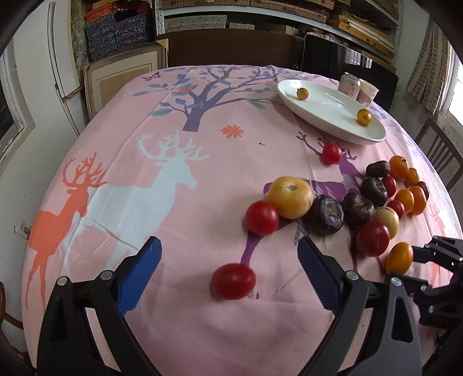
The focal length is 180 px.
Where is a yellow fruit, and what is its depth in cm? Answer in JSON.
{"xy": [291, 196], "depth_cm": 14.7}
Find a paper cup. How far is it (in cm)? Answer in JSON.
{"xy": [367, 93], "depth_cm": 34.4}
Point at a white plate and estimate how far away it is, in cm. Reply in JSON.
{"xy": [332, 111], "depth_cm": 32.3}
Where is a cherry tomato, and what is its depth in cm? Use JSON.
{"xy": [232, 281], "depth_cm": 11.0}
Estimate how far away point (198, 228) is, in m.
0.158
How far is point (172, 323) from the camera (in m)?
0.104
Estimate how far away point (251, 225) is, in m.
0.146
